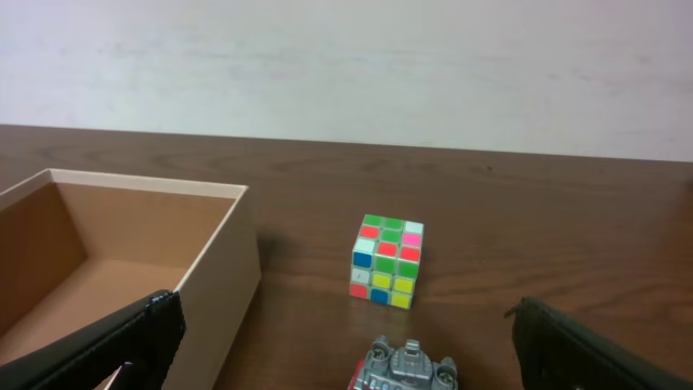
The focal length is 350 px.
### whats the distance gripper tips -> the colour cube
7.6 inches

